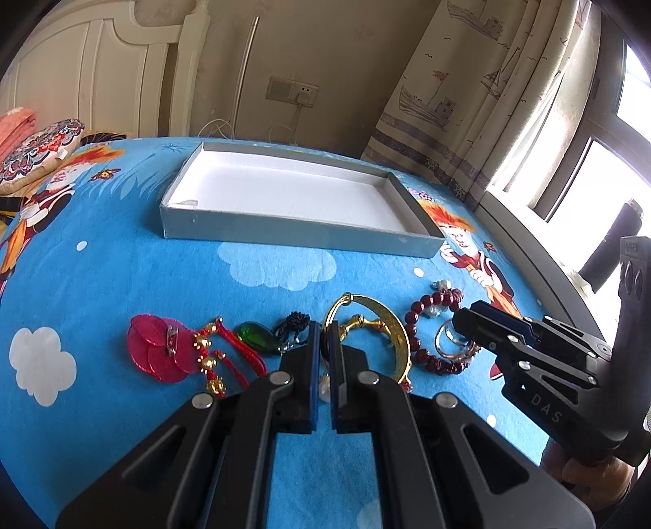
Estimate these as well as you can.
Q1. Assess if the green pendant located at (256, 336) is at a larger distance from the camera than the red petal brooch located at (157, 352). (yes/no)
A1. yes

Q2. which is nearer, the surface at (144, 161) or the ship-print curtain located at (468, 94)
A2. the surface at (144, 161)

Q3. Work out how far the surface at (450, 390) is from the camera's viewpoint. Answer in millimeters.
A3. 162 mm

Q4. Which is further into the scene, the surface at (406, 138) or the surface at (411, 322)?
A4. the surface at (406, 138)

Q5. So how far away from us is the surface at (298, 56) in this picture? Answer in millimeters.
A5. 622 mm

